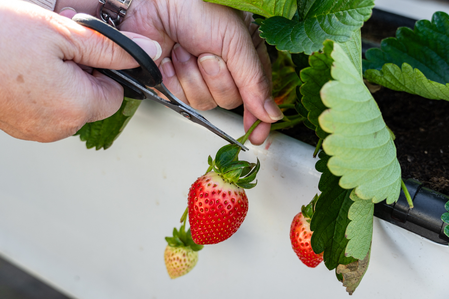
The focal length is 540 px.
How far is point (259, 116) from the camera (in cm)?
33.8
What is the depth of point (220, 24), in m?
0.328
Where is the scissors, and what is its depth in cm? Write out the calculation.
Position in the image: (144, 76)
Opposite edges: (76, 15), (247, 149)
Apparent span = √((247 - 76)² + (149 - 15)²) = 217 px
Actual span ≈ 12.4 cm
Depth = focal length · actual span / apparent span = 540 · 12.4 / 217 = 30.9 cm
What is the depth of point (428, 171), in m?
0.350
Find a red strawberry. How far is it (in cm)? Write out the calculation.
Position in the image: (221, 197)
Opposite edges: (202, 243), (239, 147)
Apparent span = √((239 - 202)² + (243 - 147)²) = 103 px
Actual span ≈ 6.0 cm
Depth = focal length · actual span / apparent span = 540 · 6.0 / 103 = 31.5 cm
